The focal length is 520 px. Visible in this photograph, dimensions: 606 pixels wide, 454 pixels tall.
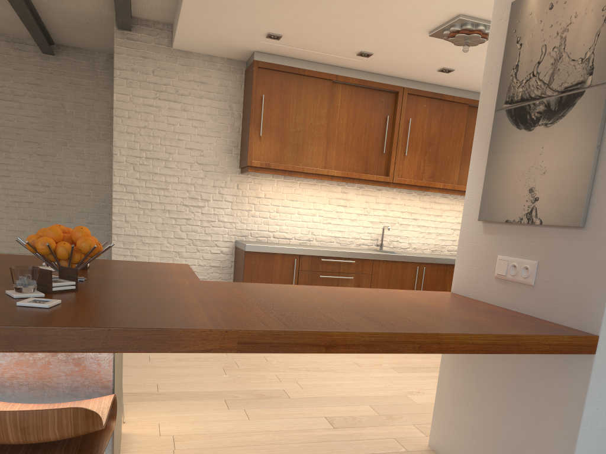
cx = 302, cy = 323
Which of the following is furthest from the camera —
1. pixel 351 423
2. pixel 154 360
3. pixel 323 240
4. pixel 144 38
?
pixel 323 240

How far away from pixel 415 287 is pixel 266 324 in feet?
15.2

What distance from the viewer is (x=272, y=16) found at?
4.19m

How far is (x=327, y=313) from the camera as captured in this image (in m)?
1.91

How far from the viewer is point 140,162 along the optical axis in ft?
17.8

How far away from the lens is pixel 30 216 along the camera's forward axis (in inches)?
261

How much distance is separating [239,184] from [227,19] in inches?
69.5

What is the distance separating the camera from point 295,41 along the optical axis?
4725 mm

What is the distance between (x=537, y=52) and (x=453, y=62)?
3.04 meters

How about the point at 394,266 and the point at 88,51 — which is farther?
the point at 88,51

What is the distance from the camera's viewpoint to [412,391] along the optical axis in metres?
4.00

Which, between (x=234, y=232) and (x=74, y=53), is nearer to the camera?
(x=234, y=232)

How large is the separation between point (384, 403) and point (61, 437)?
271 cm

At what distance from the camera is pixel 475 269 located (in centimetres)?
266

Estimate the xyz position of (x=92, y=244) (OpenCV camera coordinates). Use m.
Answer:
(-0.83, -0.31, 2.03)

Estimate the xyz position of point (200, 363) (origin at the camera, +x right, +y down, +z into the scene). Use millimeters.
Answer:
(-836, 334, 4225)

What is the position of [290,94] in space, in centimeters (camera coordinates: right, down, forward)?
(-13, -236, 532)

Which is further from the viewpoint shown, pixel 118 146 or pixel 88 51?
pixel 88 51

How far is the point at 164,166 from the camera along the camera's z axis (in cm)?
551

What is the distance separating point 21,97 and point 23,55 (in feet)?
1.60

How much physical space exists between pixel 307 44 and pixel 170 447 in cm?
391

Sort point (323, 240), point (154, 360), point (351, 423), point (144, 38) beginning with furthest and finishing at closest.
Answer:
1. point (323, 240)
2. point (144, 38)
3. point (154, 360)
4. point (351, 423)

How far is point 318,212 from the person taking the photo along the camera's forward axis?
6124 mm
